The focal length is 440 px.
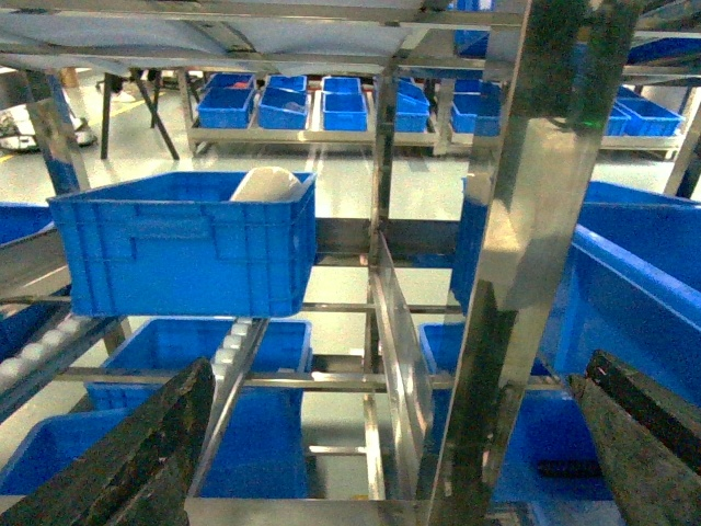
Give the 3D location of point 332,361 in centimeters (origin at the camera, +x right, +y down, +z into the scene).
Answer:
(-8.5, 24.3, 122.2)

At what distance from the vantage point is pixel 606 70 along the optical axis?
0.15 m

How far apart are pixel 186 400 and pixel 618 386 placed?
0.280 feet

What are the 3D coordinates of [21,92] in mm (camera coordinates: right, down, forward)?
(-642, -340, 826)

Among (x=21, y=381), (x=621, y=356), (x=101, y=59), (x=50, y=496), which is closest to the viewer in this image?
(x=50, y=496)

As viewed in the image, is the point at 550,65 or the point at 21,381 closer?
the point at 550,65

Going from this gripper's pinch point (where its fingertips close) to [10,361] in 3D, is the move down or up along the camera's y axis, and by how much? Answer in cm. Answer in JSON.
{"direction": "down", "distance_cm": 7.7}

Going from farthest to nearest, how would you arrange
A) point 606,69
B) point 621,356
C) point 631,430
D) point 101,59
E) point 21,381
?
point 101,59, point 21,381, point 621,356, point 606,69, point 631,430

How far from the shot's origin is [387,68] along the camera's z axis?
31.56 inches

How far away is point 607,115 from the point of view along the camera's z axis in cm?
16.1

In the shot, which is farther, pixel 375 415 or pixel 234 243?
pixel 375 415

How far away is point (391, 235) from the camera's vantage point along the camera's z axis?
1016 millimetres

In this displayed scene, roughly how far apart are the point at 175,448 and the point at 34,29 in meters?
0.55

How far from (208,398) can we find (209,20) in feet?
1.33

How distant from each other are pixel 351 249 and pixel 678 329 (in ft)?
2.48

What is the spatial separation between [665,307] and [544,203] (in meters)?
0.19

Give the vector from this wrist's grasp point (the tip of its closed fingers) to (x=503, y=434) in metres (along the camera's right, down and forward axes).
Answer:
(0.069, 0.067, 0.144)

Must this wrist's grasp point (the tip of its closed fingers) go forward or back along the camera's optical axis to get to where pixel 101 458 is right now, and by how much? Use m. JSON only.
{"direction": "back", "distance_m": 0.032}

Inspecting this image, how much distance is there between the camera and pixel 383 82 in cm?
84.3

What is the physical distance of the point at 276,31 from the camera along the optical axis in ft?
1.50

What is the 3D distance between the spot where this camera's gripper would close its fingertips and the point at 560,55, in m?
0.12

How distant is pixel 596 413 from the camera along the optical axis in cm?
9.8

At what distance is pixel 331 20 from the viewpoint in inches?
15.59

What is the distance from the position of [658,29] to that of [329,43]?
34.0 centimetres

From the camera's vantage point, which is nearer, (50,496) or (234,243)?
(50,496)

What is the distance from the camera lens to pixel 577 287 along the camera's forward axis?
0.44 meters

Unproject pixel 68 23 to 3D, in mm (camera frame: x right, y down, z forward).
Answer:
(-285, -241, 425)
